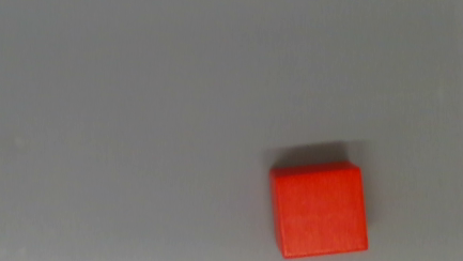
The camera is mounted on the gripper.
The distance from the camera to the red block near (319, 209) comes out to 34.0 centimeters.
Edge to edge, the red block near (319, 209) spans 4.8 centimeters.
